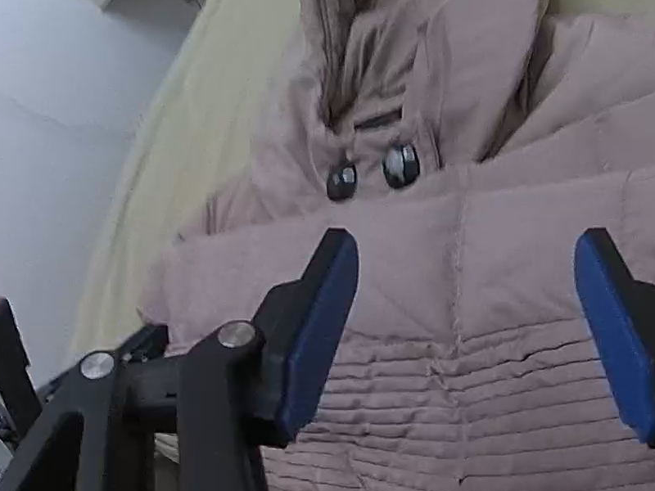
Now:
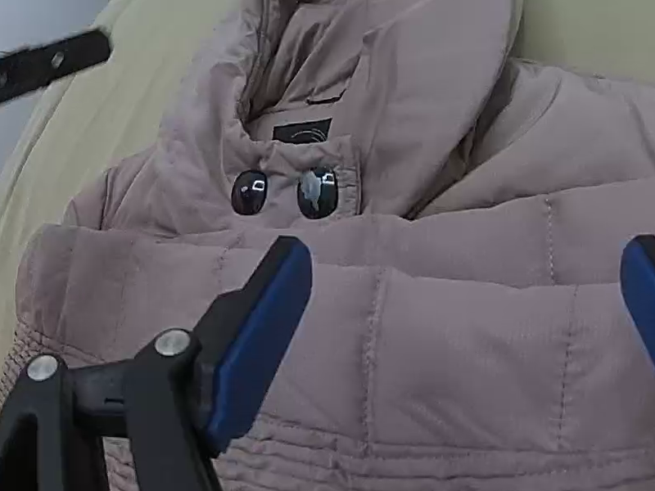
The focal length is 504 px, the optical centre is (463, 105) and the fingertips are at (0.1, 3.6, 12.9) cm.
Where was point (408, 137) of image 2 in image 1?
[468, 99]
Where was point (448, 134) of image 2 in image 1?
[502, 89]
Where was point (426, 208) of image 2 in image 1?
[498, 153]
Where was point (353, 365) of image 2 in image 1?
[442, 275]
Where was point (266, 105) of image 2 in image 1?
[344, 108]
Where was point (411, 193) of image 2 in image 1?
[480, 144]
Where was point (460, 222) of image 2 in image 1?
[524, 154]
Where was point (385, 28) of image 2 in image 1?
[433, 16]
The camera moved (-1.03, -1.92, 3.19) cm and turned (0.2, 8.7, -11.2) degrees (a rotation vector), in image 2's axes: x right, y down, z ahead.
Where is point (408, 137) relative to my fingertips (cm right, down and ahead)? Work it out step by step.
In image 1: (468, 99)
Lens distortion: small
Without the rotation = (468, 99) rotated by (-0.2, -8.7, 11.2) degrees = (392, 94)
Shift in y = 94 - 137 = -43 px
Pixels from centre = 94 - 105 = -11 px
Depth = (focal length · move down - pixels from centre · move ahead) / shift = (504 · (-1.92) - (-11) · 3.19) / (-43) = (-967.68 - (-35.09)) / (-43) = -932.59 / (-43) = 21.7 cm
Right of the camera = (x - centre x) · depth / focal length = (408 - 463) · 21.7 / 504 = -2.4 cm
Down from the camera = (y - centre y) · depth / focal length = (137 - 105) · 21.7 / 504 = 1.4 cm
Offset = (right, down, depth) - fingertips = (-2.4, 1.4, 21.7) - (0.1, 3.6, 12.9) = (-2.5, -2.2, 8.8) cm
Between the fingers? no
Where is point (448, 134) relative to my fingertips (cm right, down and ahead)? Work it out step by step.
In image 1: (502, 89)
Lens distortion: small
Without the rotation = (502, 89) rotated by (-0.2, -8.7, 11.2) degrees = (428, 91)
Shift in y = 91 - 134 = -43 px
Pixels from centre = 91 - 105 = -14 px
Depth = (focal length · move down - pixels from centre · move ahead) / shift = (504 · (-1.92) - (-14) · 3.19) / (-43) = (-967.68 - (-44.66)) / (-43) = -923.02 / (-43) = 21.5 cm
Right of the camera = (x - centre x) · depth / focal length = (448 - 463) · 21.5 / 504 = -0.6 cm
Down from the camera = (y - centre y) · depth / focal length = (134 - 105) · 21.5 / 504 = 1.2 cm
Offset = (right, down, depth) - fingertips = (-0.6, 1.2, 21.5) - (0.1, 3.6, 12.9) = (-0.7, -2.4, 8.6) cm
Between the fingers? no
